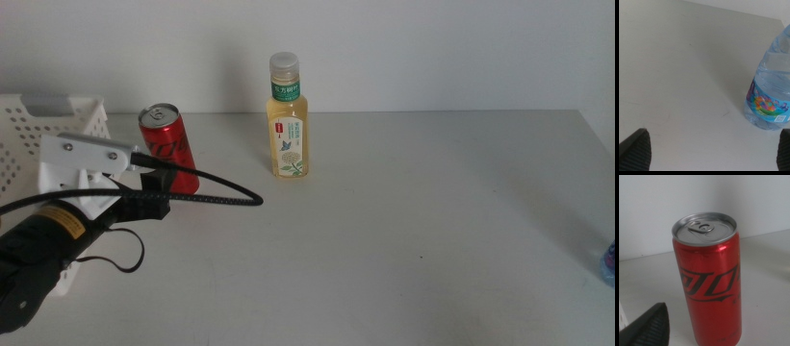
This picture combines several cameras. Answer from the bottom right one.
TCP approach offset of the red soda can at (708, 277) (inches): 2
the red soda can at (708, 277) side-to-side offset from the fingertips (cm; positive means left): 2
